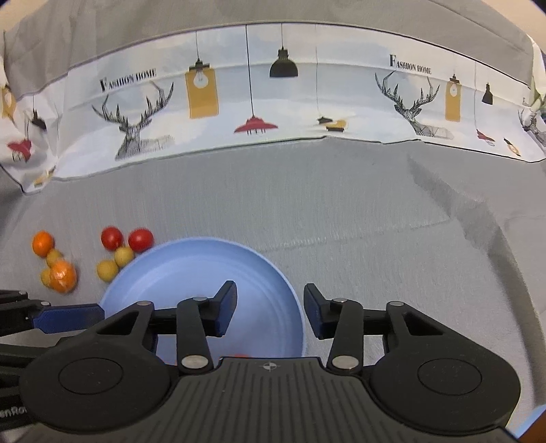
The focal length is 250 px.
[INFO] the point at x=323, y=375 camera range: 5.1 cm.
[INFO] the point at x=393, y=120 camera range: 48.9 cm.
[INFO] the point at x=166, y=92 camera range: 45.2 cm.
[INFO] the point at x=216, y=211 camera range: 32.8 cm.
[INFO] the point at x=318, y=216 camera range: 31.9 cm.
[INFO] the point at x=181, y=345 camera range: 6.4 cm.
